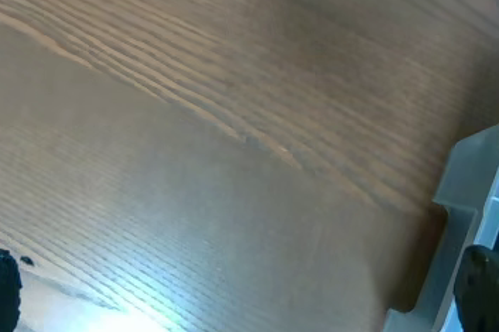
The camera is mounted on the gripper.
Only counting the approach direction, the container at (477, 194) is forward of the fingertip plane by 19.4 cm.
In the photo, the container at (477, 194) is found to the right of the gripper.
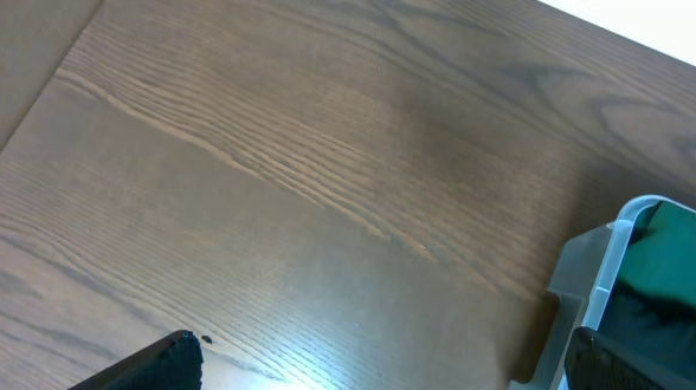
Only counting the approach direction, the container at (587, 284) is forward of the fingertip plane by 18.6 cm.
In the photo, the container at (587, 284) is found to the right of the gripper.
